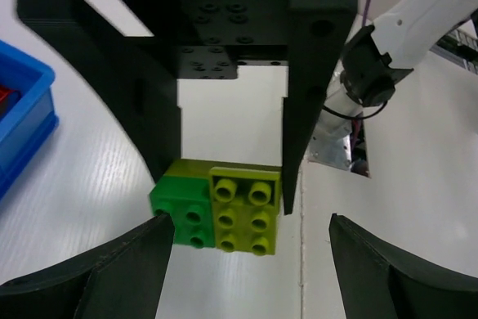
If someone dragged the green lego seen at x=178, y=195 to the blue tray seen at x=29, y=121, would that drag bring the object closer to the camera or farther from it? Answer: farther
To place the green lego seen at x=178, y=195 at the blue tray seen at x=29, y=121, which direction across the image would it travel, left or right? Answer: left
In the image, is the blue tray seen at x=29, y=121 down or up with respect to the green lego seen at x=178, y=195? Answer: up
